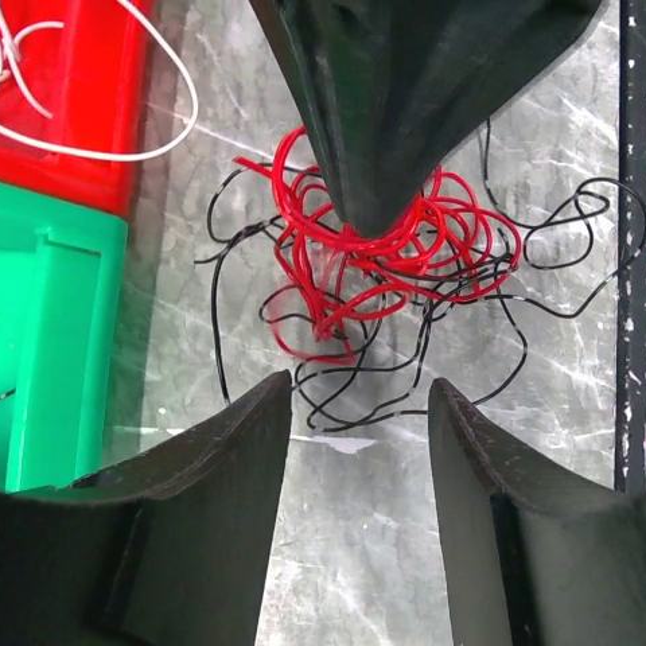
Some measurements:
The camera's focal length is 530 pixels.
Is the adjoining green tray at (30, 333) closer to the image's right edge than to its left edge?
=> no
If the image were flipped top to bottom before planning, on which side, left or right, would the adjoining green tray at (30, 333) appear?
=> left
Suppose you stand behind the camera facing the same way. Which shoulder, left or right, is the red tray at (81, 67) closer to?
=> left
